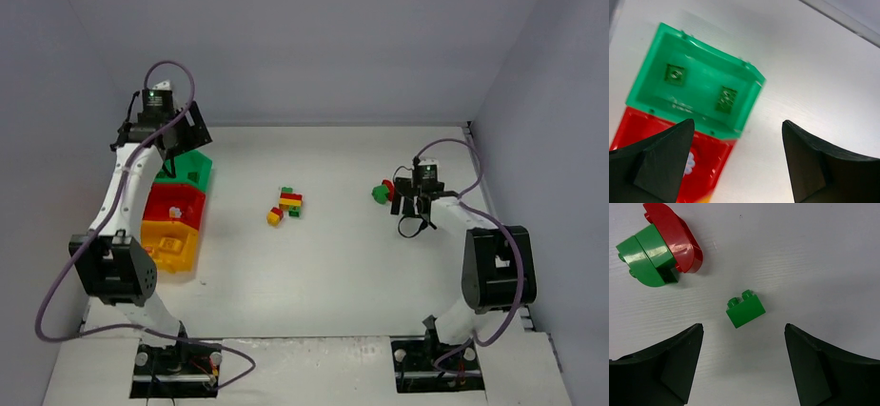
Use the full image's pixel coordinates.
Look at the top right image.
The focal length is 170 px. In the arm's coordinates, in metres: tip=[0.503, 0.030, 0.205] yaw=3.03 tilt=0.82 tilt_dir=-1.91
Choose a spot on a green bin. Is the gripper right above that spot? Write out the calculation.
Green bin: at (660, 47)
Spot straight below the gripper: (719, 104)
Gap right in the picture ≈ -0.086 m
Gap up in the picture ≈ 0.088 m
Picture right, in the arm's axes = (cos(yaw), sin(yaw)) = (cos(3.03), sin(3.03)) = (-0.994, 0.111)
Picture up, in the arm's axes = (-sin(yaw), cos(yaw)) = (-0.111, -0.994)
Move = gap right · picture right + gap up · picture up = -0.086 · (-0.994, 0.111) + 0.088 · (-0.111, -0.994) = (0.076, -0.097) m
Goal = tip + move = (0.503, 0.030) + (0.076, -0.097) = (0.579, -0.067) m
Distance to move = √(0.076² + (-0.097)²) = 0.123 m
Lined up (within 0.02 m)? 0.123 ≥ 0.02, so no
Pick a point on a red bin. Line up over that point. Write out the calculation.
Red bin: at (708, 169)
Spot straight below the gripper: (719, 104)
Gap right in the picture ≈ -0.023 m
Gap up in the picture ≈ -0.115 m
Picture right, in the arm's axes = (cos(yaw), sin(yaw)) = (cos(3.03), sin(3.03)) = (-0.994, 0.111)
Picture up, in the arm's axes = (-sin(yaw), cos(yaw)) = (-0.111, -0.994)
Move = gap right · picture right + gap up · picture up = -0.023 · (-0.994, 0.111) + (-0.115) · (-0.111, -0.994) = (0.036, 0.112) m
Goal = tip + move = (0.503, 0.030) + (0.036, 0.112) = (0.539, 0.142) m
Distance to move = √(0.036² + 0.112²) = 0.118 m
Lined up already (within 0.02 m)? 0.118 ≥ 0.02, so no
